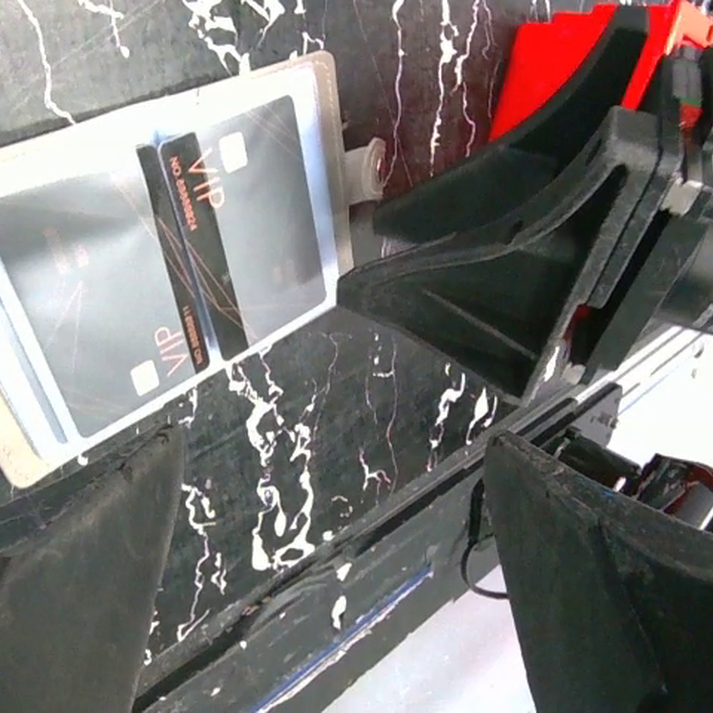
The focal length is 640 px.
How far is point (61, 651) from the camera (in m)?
0.09
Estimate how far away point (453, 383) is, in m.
0.39
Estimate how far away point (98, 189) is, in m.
0.19
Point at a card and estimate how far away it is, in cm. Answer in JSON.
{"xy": [70, 229], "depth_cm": 18.8}
